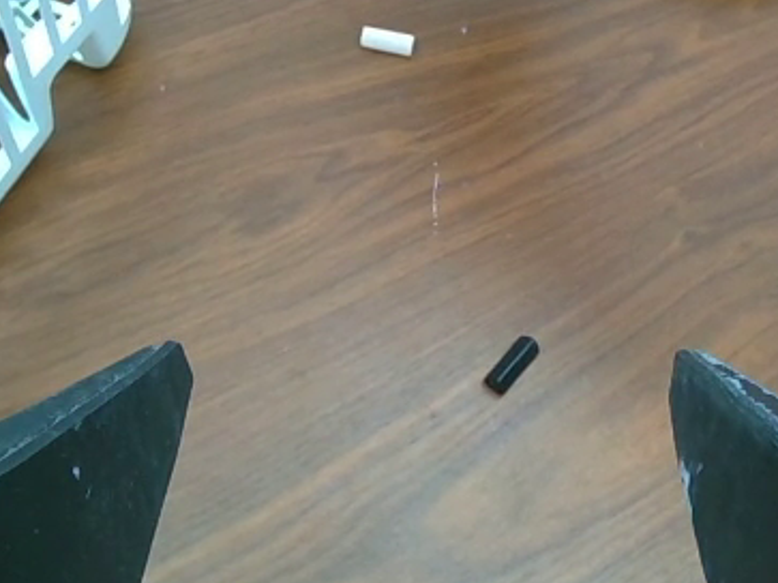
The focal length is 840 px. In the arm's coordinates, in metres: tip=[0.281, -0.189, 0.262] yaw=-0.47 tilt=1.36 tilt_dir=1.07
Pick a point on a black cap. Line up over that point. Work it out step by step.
Black cap: at (511, 365)
Spot straight below the gripper: (358, 569)
Error right in the image ≈ 0.067 m
Error up in the image ≈ 0.095 m
Image right, in the arm's axes = (cos(yaw), sin(yaw)) = (cos(-0.47), sin(-0.47)) = (0.892, -0.453)
Image up, in the arm's axes = (-sin(yaw), cos(yaw)) = (0.453, 0.892)
Move = error right · image right + error up · image up = 0.067 · (0.892, -0.453) + 0.095 · (0.453, 0.892) = (0.103, 0.054) m
Goal = tip + move = (0.281, -0.189) + (0.103, 0.054) = (0.384, -0.135) m
Length of the move = √(0.103² + 0.054²) = 0.116 m
Lined up already (within 0.02 m)? 0.116 ≥ 0.02, so no
